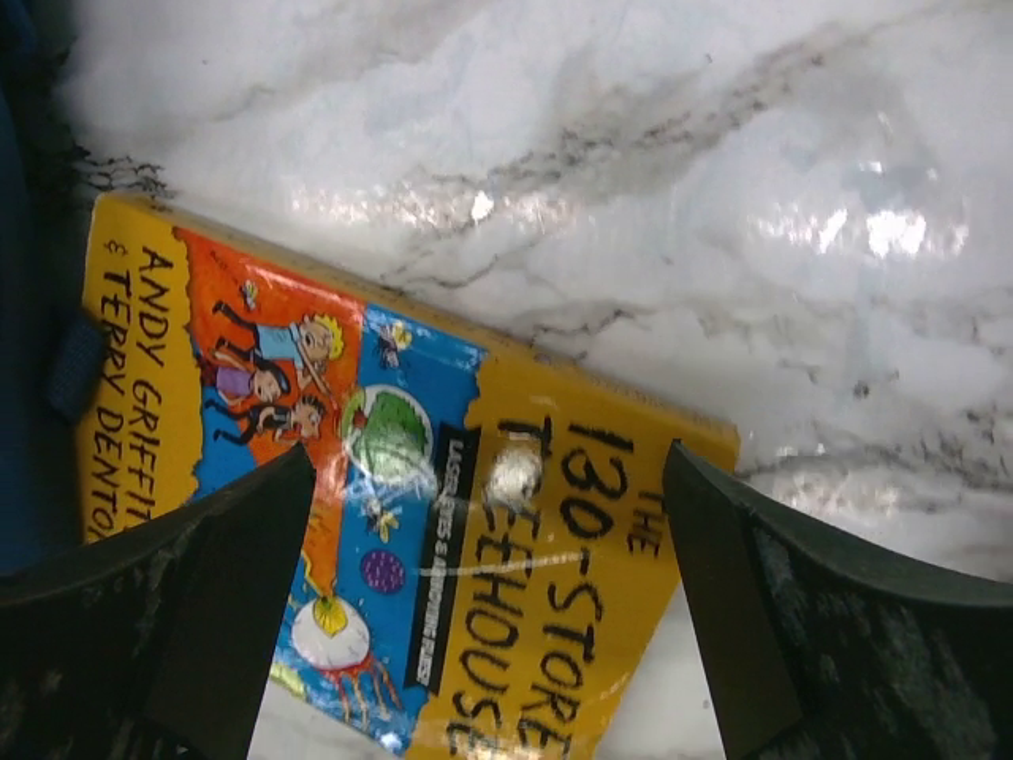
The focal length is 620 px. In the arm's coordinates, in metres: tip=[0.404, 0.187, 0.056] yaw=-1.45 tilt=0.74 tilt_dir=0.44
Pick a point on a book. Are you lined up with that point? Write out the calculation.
Book: at (483, 585)
Where the gripper would land if lowered vertically: (506, 445)
Error right in the image ≈ -0.007 m
Error up in the image ≈ -0.041 m
Image right, in the arm's axes = (cos(yaw), sin(yaw)) = (cos(-1.45), sin(-1.45)) = (0.121, -0.993)
Image up, in the arm's axes = (-sin(yaw), cos(yaw)) = (0.993, 0.121)
Move = error right × image right + error up × image up = -0.007 × (0.121, -0.993) + (-0.041) × (0.993, 0.121) = (-0.042, 0.002) m
Goal = tip + move = (0.404, 0.187) + (-0.042, 0.002) = (0.362, 0.189) m
Distance to move = √((-0.042)² + 0.002²) = 0.042 m
Lined up (within 0.02 m)? 0.042 ≥ 0.02, so no
